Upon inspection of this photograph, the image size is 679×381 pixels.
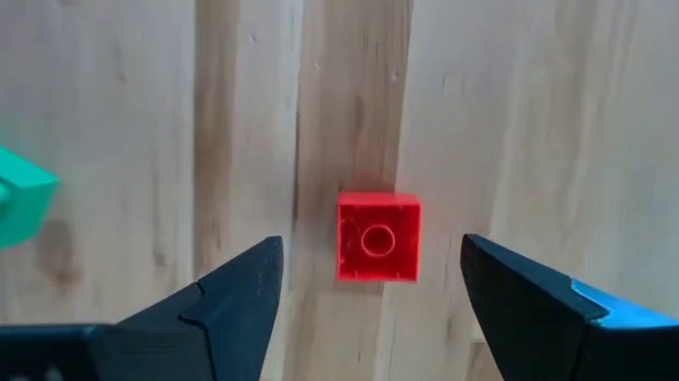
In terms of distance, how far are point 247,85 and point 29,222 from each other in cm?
11.2

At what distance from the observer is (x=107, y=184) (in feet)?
0.520

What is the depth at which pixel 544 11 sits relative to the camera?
5.58 inches

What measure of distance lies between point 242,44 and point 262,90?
0.020 m

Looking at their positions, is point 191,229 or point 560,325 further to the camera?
point 191,229

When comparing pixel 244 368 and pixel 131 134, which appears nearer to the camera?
pixel 244 368

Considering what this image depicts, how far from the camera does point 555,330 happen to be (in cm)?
6.6

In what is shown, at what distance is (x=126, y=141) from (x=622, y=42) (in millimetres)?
211

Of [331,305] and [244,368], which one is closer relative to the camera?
[244,368]

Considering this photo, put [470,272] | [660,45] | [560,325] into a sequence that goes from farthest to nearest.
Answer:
[660,45] > [470,272] > [560,325]

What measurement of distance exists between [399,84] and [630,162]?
0.106 m

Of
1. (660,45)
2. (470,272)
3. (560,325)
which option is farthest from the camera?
(660,45)

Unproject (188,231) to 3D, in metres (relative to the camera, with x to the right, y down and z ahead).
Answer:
(-0.068, 0.018, 0.162)

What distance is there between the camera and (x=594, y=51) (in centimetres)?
14.4

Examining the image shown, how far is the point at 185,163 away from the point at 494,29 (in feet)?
0.464

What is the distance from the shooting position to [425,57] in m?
0.146

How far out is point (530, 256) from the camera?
0.527 ft

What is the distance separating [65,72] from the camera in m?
0.150

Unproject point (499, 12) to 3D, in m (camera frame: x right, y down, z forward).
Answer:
(0.064, -0.072, 0.142)

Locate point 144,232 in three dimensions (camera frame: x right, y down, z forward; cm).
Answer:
(-8.8, 1.9, 16.2)

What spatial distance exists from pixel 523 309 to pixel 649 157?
0.128 meters

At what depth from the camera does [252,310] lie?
0.080 meters

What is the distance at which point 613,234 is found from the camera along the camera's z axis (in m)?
0.158
